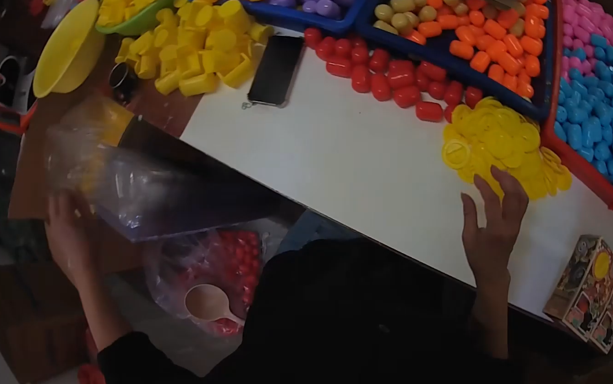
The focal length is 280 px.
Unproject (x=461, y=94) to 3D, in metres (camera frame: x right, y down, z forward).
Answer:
(0.270, -0.174, 0.421)

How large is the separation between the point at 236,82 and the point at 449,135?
392mm

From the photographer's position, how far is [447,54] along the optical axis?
1.421ft

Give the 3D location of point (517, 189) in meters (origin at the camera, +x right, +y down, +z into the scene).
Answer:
(0.238, -0.003, 0.254)

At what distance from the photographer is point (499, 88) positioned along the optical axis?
0.373 meters

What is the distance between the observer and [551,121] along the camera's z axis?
336mm

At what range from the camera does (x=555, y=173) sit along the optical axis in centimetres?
37.1

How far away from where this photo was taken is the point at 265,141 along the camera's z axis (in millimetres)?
486

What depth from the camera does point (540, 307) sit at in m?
0.373

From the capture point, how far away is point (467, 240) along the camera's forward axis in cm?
29.7

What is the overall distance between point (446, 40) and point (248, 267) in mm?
997

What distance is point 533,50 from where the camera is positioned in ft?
1.149

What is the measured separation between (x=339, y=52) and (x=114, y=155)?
0.502 metres

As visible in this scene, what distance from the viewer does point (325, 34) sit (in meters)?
0.443

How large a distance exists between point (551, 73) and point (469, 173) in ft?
0.882

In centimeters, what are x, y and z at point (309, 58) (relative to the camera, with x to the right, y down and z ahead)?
(0.1, -24.8, 48.5)

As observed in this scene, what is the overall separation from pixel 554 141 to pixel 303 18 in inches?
19.24

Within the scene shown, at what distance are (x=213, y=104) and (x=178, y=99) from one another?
9.6 centimetres
